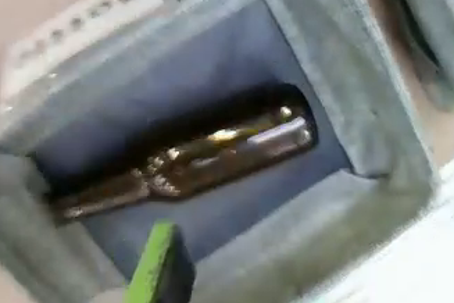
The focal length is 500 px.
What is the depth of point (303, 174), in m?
0.41
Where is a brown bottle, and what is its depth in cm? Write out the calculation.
Location: (196, 153)
Edge pixels: (167, 122), (195, 194)
Span in the image = √((195 − 167)² + (194 − 122)²) = 77 px
Real span ≈ 5.4 cm
Depth = focal length × real span ÷ span in the image = 500 × 5.4 ÷ 77 = 35.1 cm
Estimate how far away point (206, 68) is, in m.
0.36
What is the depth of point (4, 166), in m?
0.30
